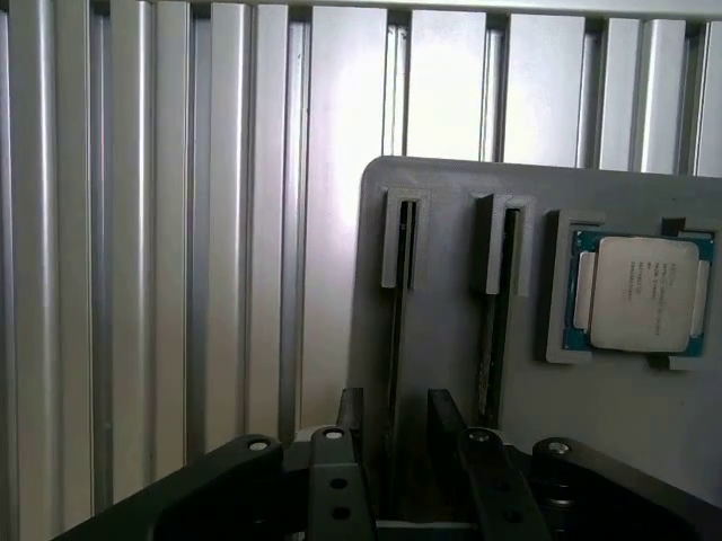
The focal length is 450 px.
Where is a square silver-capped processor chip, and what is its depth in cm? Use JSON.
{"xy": [645, 281], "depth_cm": 16.1}
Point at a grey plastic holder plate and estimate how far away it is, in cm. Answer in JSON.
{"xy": [650, 416], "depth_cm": 17.9}
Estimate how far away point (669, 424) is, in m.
0.179
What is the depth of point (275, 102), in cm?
17.9
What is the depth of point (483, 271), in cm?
15.9
